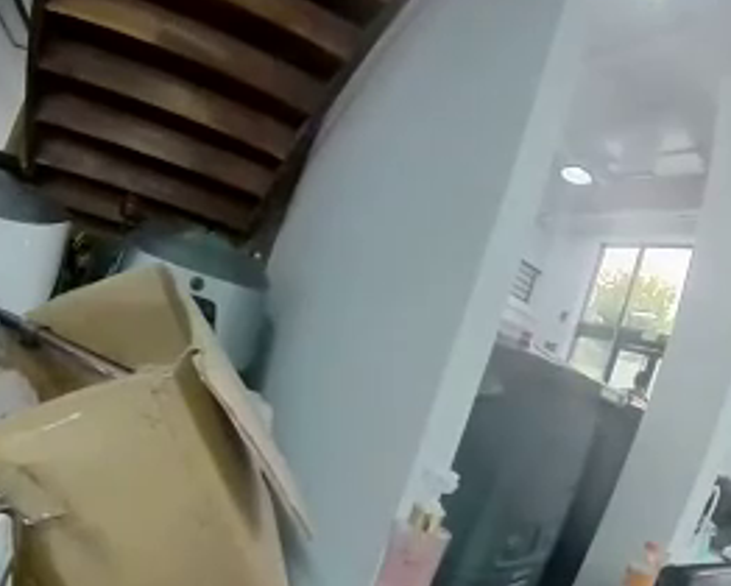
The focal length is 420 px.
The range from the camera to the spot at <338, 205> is 175.8 cm.
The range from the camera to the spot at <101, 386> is 32.3 cm.
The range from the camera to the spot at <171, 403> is 34.1 cm.
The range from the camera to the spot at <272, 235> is 257.2 cm.
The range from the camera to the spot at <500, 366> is 98.5 cm.
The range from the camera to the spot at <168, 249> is 132.2 cm.
